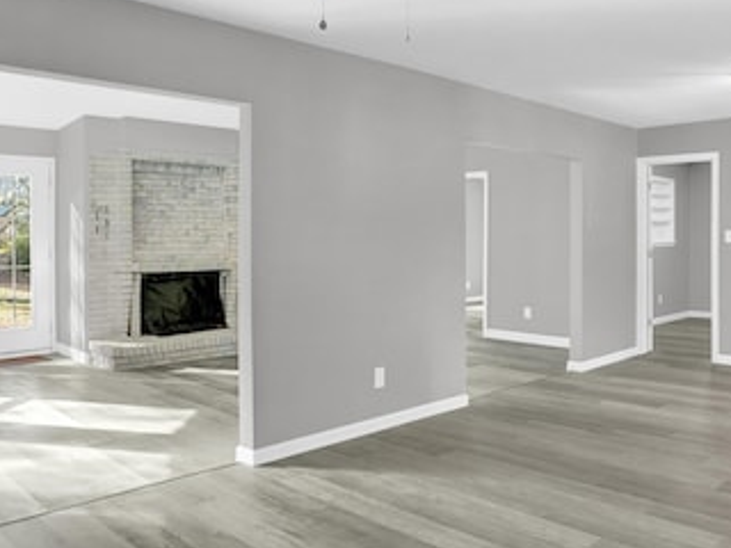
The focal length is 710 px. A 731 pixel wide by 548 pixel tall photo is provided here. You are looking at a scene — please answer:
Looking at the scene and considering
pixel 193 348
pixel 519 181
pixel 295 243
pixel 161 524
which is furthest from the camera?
pixel 519 181

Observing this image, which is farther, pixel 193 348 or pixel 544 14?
pixel 193 348

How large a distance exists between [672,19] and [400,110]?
183 cm

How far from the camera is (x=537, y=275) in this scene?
8.49m

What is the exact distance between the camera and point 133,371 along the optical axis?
6.80 m

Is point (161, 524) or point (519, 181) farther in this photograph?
point (519, 181)

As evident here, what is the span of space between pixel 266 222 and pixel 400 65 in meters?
1.59

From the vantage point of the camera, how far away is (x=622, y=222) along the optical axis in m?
7.37

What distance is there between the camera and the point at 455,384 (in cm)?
543

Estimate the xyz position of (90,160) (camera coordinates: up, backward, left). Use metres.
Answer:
(1.13, -7.02, 2.71)

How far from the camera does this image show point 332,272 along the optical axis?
14.7ft

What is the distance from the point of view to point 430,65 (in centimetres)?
486

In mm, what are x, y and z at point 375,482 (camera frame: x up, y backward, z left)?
(-1104, -3848, -57)

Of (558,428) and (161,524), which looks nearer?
(161,524)

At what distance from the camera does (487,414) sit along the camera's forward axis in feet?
17.3

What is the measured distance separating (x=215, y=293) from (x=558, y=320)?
3954mm

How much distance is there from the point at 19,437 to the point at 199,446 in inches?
48.7

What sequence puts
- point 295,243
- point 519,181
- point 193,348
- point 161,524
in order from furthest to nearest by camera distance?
point 519,181
point 193,348
point 295,243
point 161,524

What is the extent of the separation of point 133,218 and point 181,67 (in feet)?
12.8

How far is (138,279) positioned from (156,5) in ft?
13.7

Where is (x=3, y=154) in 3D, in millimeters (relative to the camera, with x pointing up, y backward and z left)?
(1247, -7322, 3716)

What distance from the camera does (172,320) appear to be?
7.52m

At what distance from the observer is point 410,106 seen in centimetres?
495
